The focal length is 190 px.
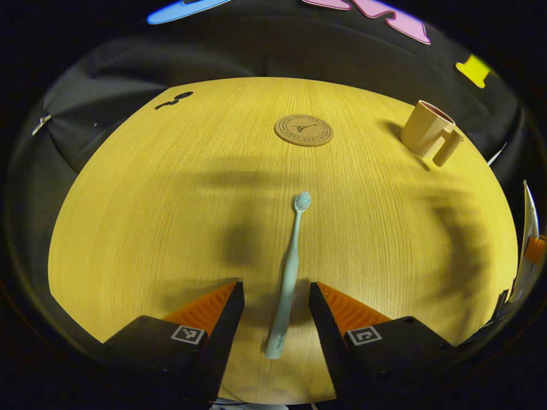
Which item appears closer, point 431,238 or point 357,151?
point 431,238

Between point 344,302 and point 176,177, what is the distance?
22.3 centimetres

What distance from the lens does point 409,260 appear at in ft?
0.481

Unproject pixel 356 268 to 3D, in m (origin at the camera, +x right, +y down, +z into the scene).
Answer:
(0.077, 0.066, 0.146)

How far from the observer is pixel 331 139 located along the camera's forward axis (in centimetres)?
24.1

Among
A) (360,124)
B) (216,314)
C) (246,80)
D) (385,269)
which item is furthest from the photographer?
(246,80)

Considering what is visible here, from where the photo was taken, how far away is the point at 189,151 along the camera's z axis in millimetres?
223

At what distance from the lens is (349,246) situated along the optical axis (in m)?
0.158

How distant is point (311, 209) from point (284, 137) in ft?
0.417

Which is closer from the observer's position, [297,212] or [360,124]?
[297,212]

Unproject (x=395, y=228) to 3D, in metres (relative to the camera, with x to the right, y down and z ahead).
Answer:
(0.134, 0.029, 0.167)

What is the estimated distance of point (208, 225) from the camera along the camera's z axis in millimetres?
166

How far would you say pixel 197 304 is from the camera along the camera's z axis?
9.8 centimetres

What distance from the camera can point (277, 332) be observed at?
0.112 metres

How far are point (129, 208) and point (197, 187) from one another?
97 mm

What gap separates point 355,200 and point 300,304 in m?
0.133

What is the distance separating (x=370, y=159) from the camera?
0.735 feet

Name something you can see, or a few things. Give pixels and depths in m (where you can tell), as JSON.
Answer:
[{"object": "pale green toothbrush", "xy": [290, 262], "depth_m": 0.146}, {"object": "round cork coaster", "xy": [303, 130], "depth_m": 0.249}, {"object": "yellow wooden desktop", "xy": [153, 217], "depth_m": 0.168}, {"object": "cup", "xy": [429, 137]}]
